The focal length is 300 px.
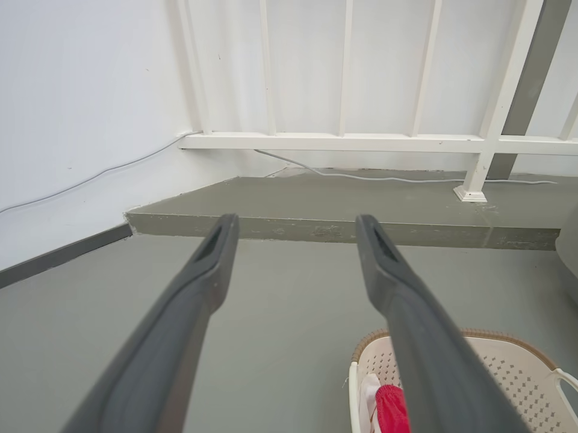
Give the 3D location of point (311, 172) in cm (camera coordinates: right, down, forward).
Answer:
(7.9, -15.6, 104.1)

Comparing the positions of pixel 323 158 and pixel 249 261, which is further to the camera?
pixel 323 158

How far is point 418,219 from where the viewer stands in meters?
0.790

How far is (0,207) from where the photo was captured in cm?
65.9

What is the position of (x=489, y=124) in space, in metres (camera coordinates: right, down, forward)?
(0.519, -0.239, 0.746)

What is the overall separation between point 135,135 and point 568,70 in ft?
4.088

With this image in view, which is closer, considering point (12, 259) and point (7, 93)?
point (7, 93)

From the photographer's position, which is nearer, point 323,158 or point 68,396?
point 68,396

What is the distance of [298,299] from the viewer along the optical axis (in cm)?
67.5

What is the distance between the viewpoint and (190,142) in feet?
2.757

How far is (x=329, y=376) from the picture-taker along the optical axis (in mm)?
532

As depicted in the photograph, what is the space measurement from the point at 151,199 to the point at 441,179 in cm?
93.2

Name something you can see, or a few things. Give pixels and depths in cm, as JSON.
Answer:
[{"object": "white wall", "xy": [23, 121], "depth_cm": 61.4}, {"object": "basket", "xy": [504, 373], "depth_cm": 43.8}]

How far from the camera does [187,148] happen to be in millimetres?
849

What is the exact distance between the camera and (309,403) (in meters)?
0.497

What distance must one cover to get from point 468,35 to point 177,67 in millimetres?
821

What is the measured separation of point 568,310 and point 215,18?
1.086 meters

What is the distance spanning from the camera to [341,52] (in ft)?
2.409
